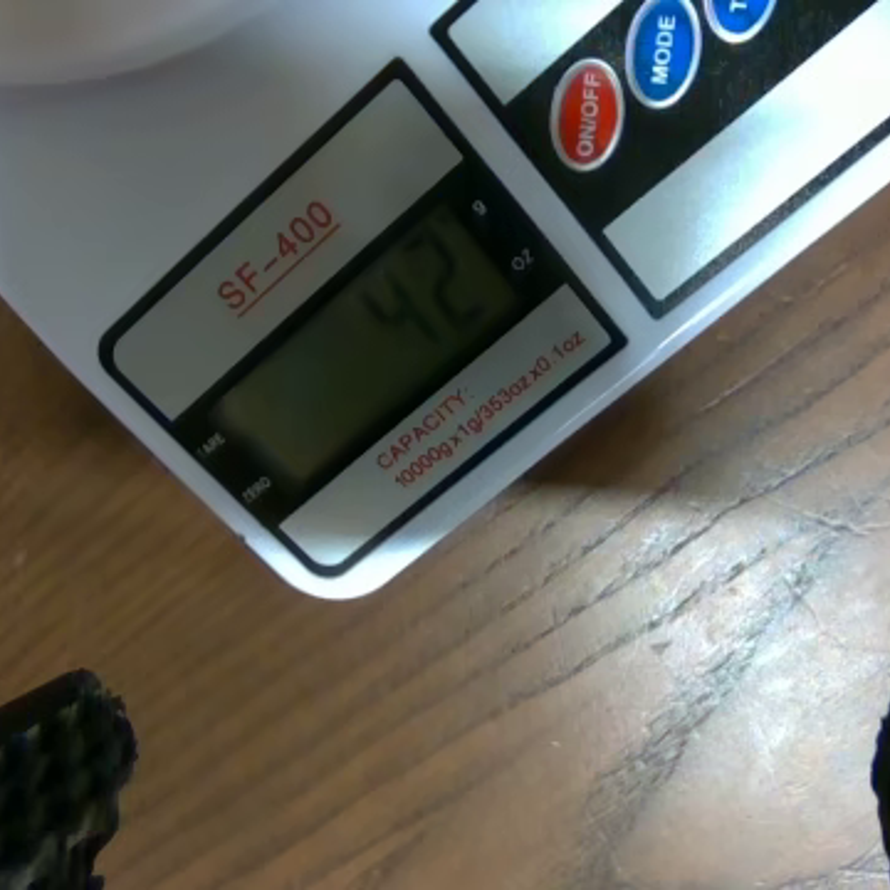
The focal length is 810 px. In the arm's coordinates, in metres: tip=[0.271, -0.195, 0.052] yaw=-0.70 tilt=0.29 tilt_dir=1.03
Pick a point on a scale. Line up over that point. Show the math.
Scale: pixel (357, 236)
Going straight down, the gripper lands at: (518, 564)
Gap right in the picture ≈ -0.025 m
Gap up in the picture ≈ 0.060 m
Picture right, in the arm's axes = (cos(yaw), sin(yaw)) = (cos(-0.70), sin(-0.70)) = (0.765, -0.644)
Picture up, in the arm's axes = (-sin(yaw), cos(yaw)) = (0.644, 0.765)
Move = gap right · picture right + gap up · picture up = -0.025 · (0.765, -0.644) + 0.060 · (0.644, 0.765) = (0.020, 0.062) m
Goal = tip + move = (0.271, -0.195) + (0.020, 0.062) = (0.291, -0.133) m
Length of the move = √(0.020² + 0.062²) = 0.065 m
Lined up already (within 0.02 m)? 0.065 ≥ 0.02, so no
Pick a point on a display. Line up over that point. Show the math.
Display: pixel (399, 330)
Going straight down, the gripper lands at: (518, 564)
Gap right in the picture ≈ -0.019 m
Gap up in the picture ≈ 0.046 m
Picture right, in the arm's axes = (cos(yaw), sin(yaw)) = (cos(-0.70), sin(-0.70)) = (0.765, -0.644)
Picture up, in the arm's axes = (-sin(yaw), cos(yaw)) = (0.644, 0.765)
Move = gap right · picture right + gap up · picture up = -0.019 · (0.765, -0.644) + 0.046 · (0.644, 0.765) = (0.015, 0.047) m
Goal = tip + move = (0.271, -0.195) + (0.015, 0.047) = (0.286, -0.148) m
Length of the move = √(0.015² + 0.047²) = 0.049 m
Lined up already (within 0.02 m)? 0.049 ≥ 0.02, so no
